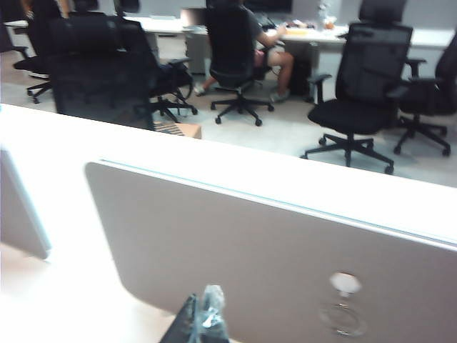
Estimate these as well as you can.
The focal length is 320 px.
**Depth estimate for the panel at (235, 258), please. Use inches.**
18.6 inches.

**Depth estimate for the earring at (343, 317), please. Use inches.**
17.6 inches.

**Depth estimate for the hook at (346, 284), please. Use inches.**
16.1 inches.

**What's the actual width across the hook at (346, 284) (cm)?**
3.6 centimetres.

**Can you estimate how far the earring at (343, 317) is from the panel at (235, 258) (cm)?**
16.6 centimetres.

